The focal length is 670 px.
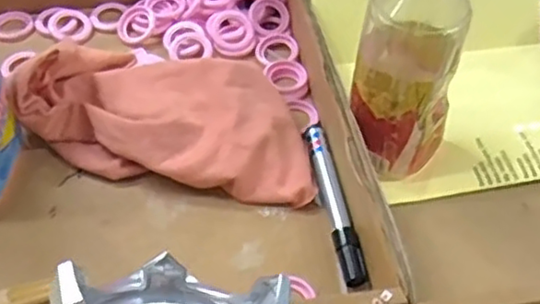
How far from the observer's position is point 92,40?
0.60m

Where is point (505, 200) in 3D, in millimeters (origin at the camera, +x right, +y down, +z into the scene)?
(173, 36, 492)

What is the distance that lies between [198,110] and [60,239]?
0.452ft

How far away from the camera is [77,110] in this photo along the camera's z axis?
20.05 inches

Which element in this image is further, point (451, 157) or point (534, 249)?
point (451, 157)

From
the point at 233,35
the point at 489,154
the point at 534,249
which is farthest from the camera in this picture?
the point at 233,35

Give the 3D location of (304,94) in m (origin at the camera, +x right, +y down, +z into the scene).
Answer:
(0.029, -0.048, 0.554)

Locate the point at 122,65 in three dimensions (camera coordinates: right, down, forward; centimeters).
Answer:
(-12.2, -7.1, 54.9)

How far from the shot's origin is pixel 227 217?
0.48m

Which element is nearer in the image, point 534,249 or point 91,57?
point 534,249

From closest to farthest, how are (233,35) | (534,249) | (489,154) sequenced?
(534,249) < (489,154) < (233,35)

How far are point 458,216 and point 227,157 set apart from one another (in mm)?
171

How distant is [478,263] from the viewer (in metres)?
0.45

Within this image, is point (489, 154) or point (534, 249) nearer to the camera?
point (534, 249)

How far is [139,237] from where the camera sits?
0.47 metres

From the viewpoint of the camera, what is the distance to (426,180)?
503 mm

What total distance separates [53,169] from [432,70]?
294mm

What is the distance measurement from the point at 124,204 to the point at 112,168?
29 mm

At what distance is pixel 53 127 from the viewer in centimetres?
50.7

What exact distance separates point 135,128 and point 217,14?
6.26 inches

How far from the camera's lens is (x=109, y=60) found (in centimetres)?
54.6

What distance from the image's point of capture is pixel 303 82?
56.1 cm

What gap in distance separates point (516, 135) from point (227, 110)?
0.23 m
